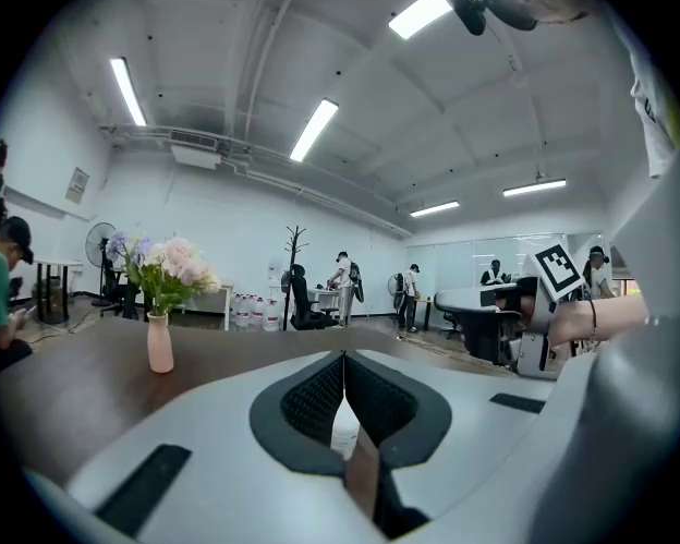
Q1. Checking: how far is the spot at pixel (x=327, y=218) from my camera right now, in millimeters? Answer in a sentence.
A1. The camera sees the spot at pixel (x=327, y=218) at a depth of 3649 mm.

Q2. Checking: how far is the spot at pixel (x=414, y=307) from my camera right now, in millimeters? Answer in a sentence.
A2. The camera sees the spot at pixel (x=414, y=307) at a depth of 3602 mm.

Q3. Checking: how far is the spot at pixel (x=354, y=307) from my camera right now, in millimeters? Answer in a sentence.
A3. The camera sees the spot at pixel (x=354, y=307) at a depth of 4034 mm.

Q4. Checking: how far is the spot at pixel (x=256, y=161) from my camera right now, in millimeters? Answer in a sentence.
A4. The camera sees the spot at pixel (x=256, y=161) at a depth of 2617 mm.

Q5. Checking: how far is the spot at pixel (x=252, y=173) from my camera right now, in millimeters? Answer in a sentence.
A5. The camera sees the spot at pixel (x=252, y=173) at a depth of 2373 mm.

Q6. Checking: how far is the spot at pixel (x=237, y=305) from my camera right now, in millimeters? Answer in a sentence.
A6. The camera sees the spot at pixel (x=237, y=305) at a depth of 2485 mm.

